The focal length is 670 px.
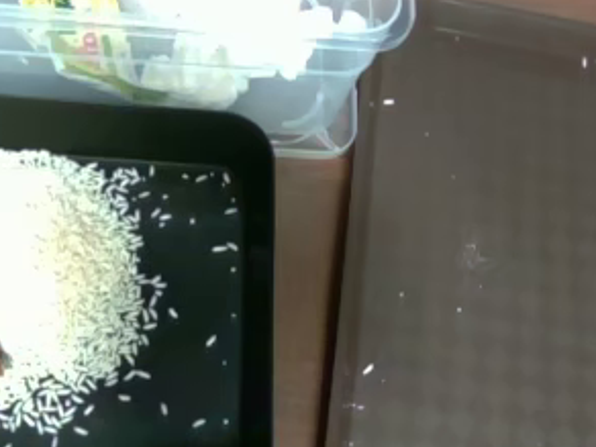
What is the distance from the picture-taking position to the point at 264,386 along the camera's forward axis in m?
0.302

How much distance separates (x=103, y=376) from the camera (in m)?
0.308

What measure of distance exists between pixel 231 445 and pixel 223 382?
0.030 m

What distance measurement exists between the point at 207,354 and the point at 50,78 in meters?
0.155

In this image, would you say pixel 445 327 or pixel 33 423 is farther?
pixel 445 327

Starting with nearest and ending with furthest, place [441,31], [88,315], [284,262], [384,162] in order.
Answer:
[88,315]
[284,262]
[384,162]
[441,31]

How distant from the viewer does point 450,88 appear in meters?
0.414

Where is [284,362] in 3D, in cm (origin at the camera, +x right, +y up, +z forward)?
(-0.7, -7.0, 33.1)

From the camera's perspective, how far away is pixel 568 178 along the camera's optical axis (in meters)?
0.405

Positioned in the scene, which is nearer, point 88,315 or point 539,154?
point 88,315

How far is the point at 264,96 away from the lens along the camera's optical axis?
33.7 cm

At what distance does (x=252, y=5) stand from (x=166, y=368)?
20.9 centimetres

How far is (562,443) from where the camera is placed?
0.341m

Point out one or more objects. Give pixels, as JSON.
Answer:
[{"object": "snack wrapper", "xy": [82, 5]}]

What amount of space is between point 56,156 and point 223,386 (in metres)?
0.152

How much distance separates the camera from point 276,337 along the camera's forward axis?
1.097 ft

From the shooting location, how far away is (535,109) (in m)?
0.420

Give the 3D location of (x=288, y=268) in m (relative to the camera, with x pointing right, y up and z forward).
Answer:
(-0.006, -0.024, 0.350)
